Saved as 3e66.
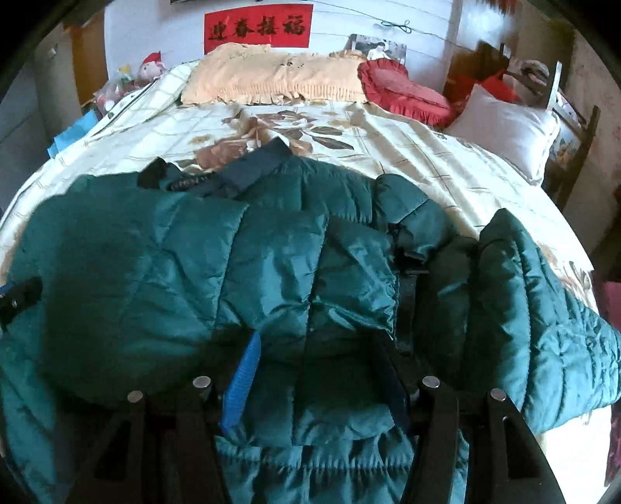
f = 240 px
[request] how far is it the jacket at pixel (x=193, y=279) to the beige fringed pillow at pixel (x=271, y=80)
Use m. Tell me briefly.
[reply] About 0.800 metres, straight-line.
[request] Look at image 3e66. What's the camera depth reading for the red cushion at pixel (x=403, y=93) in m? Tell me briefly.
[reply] Depth: 0.569 metres.
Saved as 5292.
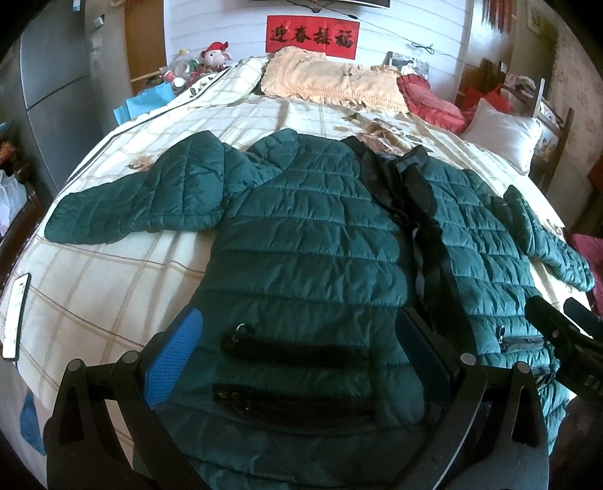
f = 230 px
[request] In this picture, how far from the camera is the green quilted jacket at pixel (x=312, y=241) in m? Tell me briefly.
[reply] It's 0.221 metres away.
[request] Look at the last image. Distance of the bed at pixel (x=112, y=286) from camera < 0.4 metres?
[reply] yes
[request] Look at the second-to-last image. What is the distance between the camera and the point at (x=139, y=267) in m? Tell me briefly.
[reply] 0.105 metres or so.
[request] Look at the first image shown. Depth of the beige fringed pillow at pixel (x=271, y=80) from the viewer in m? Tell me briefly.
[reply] Depth: 0.585 metres.
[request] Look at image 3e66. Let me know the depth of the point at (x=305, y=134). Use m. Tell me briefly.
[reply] Close to 0.318 metres.
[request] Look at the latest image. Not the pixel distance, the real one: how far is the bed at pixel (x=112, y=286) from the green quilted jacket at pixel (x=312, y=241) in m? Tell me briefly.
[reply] That's roughly 0.239 metres.
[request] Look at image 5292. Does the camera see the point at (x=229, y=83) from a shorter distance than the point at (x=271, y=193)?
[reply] no
